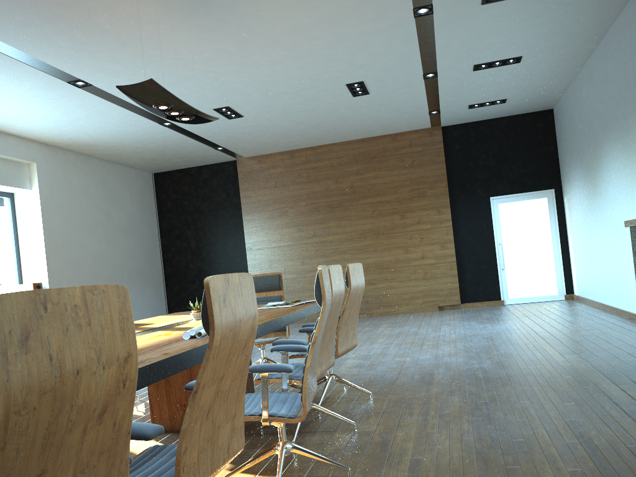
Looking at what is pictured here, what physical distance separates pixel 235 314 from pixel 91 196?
9478 mm

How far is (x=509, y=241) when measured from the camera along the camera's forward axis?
10.9 m

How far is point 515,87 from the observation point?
8983 mm

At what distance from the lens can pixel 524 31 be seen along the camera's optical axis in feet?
22.0

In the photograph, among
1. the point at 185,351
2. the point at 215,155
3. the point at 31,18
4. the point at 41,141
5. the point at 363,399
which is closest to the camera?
the point at 185,351

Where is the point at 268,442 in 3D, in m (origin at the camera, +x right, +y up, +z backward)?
(-0.33, -1.18, -3.64)

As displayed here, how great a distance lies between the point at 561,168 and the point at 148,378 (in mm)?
10139

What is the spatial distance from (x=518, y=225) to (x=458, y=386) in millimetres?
7085

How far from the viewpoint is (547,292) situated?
10.8 metres

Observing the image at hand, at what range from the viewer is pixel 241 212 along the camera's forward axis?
1221 cm

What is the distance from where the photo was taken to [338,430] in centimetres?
375

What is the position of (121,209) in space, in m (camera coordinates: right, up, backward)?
(-4.05, 1.12, -11.34)

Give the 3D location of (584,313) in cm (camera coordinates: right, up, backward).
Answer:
(407, -75, -839)

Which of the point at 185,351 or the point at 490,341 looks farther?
the point at 490,341

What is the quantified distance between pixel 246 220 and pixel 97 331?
11014 millimetres

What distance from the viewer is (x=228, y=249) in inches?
484

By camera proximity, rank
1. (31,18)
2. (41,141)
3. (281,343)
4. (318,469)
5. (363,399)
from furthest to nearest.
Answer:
1. (41,141)
2. (31,18)
3. (363,399)
4. (281,343)
5. (318,469)

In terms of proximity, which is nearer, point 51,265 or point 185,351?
point 185,351

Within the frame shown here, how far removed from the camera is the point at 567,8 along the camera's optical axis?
20.2 ft

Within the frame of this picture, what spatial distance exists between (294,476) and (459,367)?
9.34ft

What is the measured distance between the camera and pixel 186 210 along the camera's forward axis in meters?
12.5

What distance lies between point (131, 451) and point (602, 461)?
289 cm
